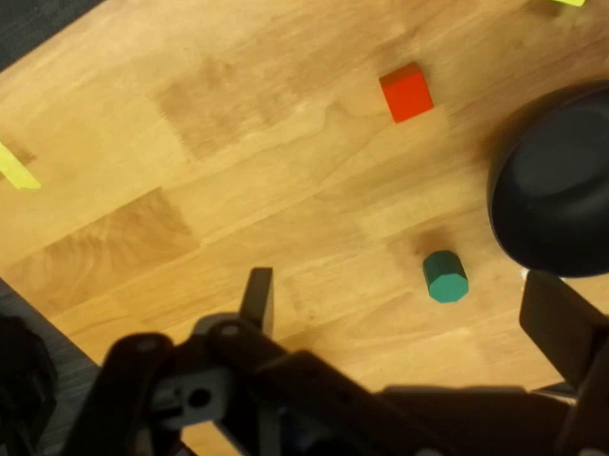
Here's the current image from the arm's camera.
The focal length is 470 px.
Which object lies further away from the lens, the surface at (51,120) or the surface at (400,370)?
The surface at (400,370).

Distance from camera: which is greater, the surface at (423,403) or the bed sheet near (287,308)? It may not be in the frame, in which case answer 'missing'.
missing

